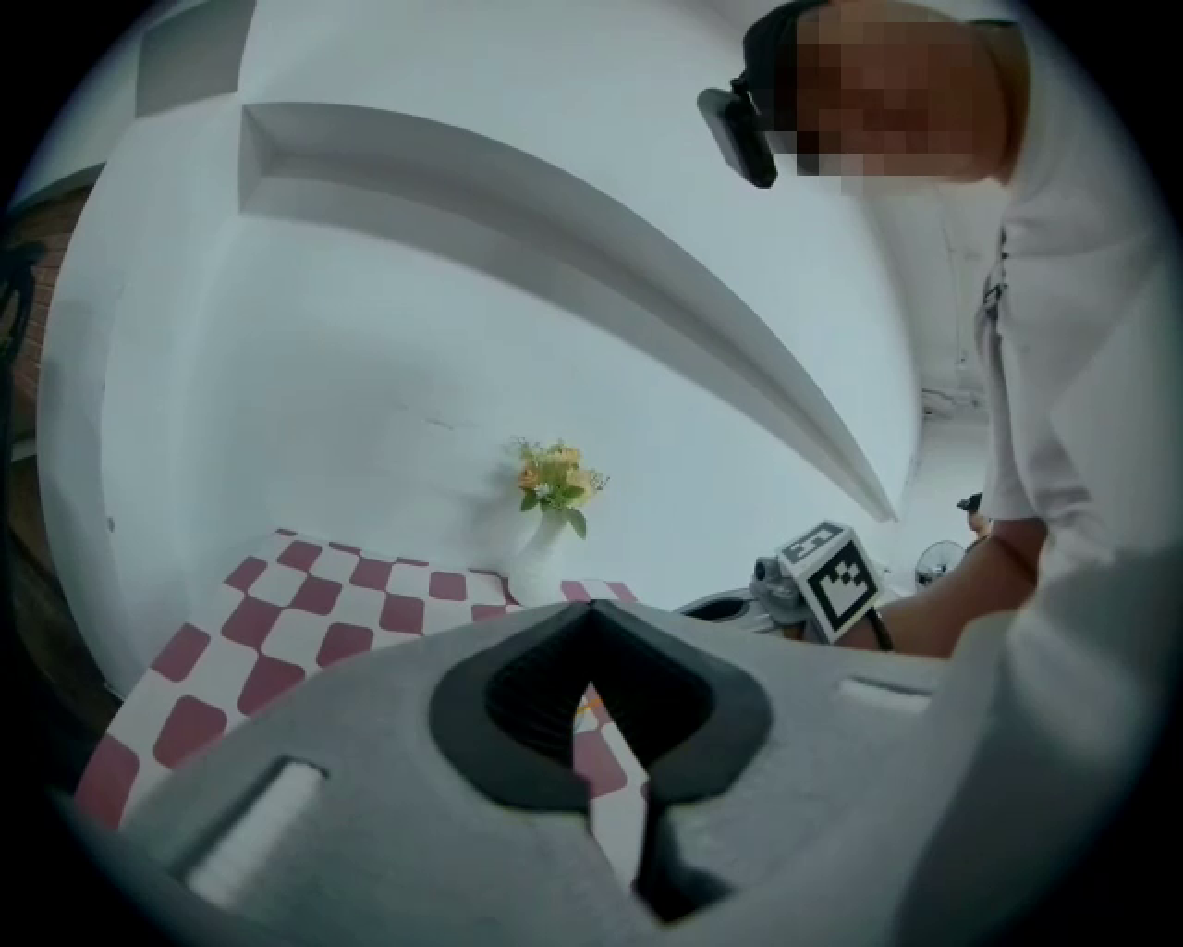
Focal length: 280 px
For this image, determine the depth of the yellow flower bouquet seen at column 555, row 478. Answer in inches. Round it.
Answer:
17 inches
